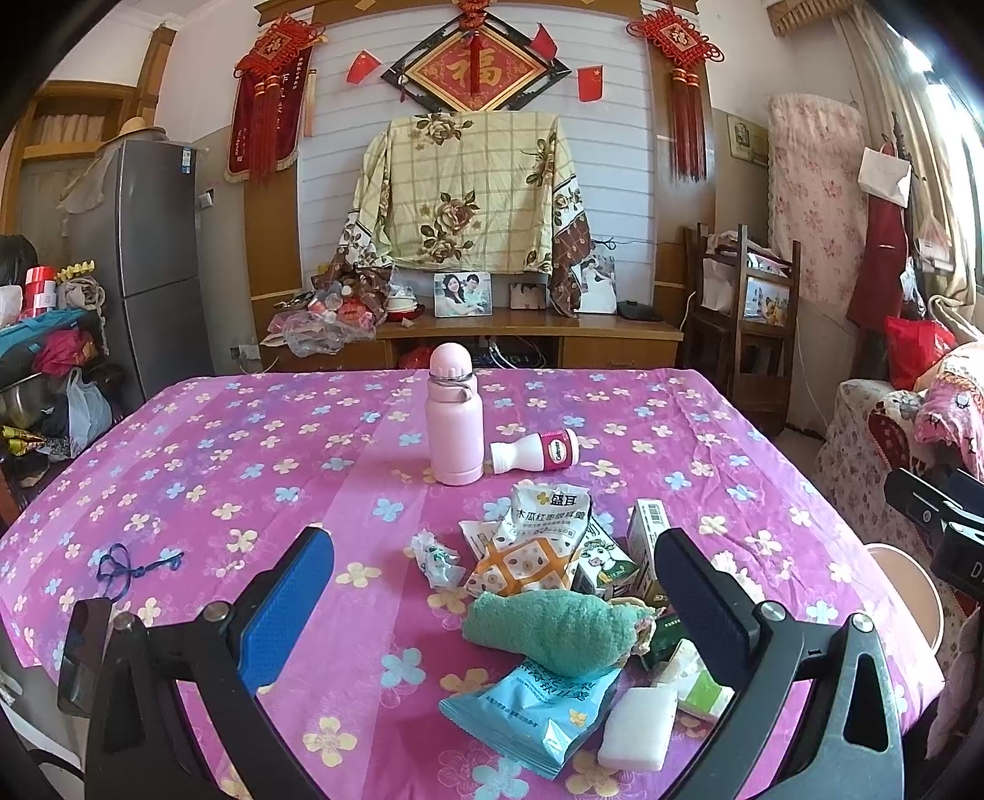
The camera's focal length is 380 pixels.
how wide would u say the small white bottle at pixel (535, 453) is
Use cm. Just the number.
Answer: 4.8
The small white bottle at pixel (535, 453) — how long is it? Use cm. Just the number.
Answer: 10.9
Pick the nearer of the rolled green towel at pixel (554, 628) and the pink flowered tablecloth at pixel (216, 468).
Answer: rolled green towel
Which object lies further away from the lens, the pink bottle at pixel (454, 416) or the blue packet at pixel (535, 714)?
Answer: pink bottle
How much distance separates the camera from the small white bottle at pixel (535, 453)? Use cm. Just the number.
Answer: 45.7
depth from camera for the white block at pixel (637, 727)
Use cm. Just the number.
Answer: 16.3
